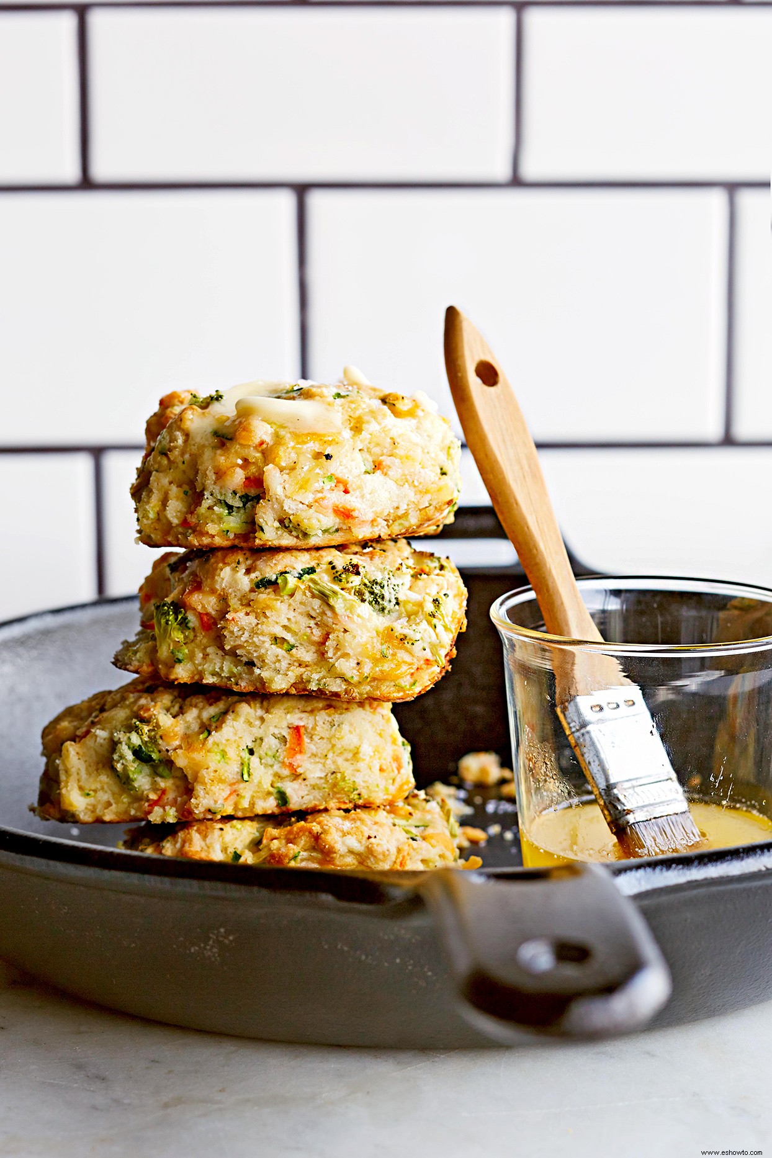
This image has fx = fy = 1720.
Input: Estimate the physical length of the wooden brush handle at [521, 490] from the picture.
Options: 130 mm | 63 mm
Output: 130 mm
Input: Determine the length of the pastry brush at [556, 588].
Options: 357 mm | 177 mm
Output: 177 mm
